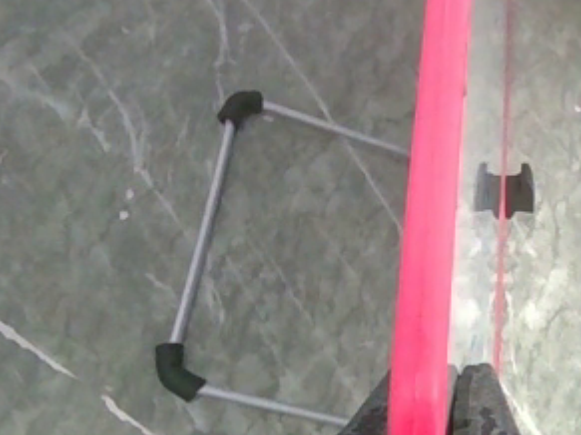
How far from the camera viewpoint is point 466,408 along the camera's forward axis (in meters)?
0.115

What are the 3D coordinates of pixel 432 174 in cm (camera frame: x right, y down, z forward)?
(1.8, -0.5, 10.5)

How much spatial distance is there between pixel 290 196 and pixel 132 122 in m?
0.077

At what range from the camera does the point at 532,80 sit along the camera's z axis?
0.535 metres

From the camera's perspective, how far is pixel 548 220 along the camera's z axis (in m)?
0.487

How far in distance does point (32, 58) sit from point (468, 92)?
32.3cm

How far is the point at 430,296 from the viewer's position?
98 millimetres

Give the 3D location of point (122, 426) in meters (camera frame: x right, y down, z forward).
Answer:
(-0.062, 0.080, 0.345)

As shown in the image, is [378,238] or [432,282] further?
[378,238]

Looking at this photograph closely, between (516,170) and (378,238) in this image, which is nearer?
(378,238)

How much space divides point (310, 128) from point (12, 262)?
15.7 centimetres

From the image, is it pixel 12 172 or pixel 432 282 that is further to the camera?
pixel 12 172

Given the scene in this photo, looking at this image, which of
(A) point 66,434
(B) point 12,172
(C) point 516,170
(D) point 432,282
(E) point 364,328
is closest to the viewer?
(D) point 432,282

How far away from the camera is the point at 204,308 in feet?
1.246

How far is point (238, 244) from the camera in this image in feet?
1.311

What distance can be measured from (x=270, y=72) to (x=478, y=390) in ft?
1.129

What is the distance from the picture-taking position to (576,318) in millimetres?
461

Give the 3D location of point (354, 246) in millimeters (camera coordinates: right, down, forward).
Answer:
(32, 14, 423)

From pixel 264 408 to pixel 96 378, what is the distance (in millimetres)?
67

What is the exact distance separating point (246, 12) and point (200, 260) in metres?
0.146

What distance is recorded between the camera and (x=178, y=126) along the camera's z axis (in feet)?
1.362

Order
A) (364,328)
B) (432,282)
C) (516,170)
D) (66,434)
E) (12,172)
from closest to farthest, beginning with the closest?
1. (432,282)
2. (66,434)
3. (12,172)
4. (364,328)
5. (516,170)

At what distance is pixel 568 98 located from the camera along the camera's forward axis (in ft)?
1.774
